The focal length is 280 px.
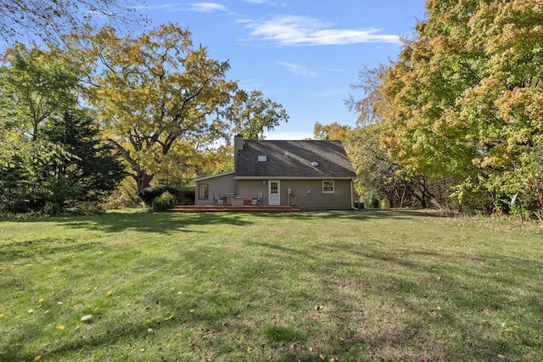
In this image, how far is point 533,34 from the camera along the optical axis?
8383 millimetres

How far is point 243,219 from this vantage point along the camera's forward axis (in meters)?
12.3

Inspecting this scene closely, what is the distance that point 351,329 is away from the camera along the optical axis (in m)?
3.06

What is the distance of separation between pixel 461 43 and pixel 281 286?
40.7 feet

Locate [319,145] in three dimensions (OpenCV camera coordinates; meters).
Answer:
(3.97, -2.95, 23.33)

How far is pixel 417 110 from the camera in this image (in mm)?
12234

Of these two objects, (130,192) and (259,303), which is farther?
(130,192)

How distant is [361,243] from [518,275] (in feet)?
9.90

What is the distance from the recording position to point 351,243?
277 inches

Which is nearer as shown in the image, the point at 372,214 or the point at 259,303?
the point at 259,303

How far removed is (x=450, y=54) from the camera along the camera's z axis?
36.9 feet

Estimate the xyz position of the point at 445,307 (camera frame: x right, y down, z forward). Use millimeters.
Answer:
(2192, 1597, 3559)

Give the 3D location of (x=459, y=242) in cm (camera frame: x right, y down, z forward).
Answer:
(497, 161, 744)

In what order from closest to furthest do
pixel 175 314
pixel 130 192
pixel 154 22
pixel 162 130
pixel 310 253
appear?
pixel 175 314
pixel 310 253
pixel 154 22
pixel 162 130
pixel 130 192

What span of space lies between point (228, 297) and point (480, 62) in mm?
12651

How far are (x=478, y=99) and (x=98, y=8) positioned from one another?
1155 cm

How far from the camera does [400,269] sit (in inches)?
196

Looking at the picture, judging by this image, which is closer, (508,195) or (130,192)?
(508,195)

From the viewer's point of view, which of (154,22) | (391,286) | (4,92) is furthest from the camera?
(4,92)

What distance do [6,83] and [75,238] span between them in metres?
12.4

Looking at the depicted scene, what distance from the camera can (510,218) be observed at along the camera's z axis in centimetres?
1190

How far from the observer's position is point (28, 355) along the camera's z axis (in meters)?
2.64

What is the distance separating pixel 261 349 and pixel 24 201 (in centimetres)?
1796
